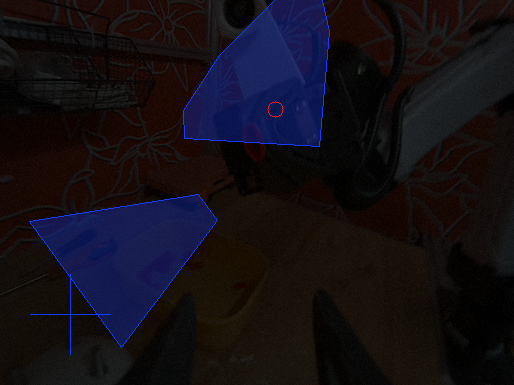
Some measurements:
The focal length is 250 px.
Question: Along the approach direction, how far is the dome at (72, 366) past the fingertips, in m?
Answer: 0.055

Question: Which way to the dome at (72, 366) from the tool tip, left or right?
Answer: left

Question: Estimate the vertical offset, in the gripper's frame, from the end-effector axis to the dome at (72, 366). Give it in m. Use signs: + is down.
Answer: 0.154

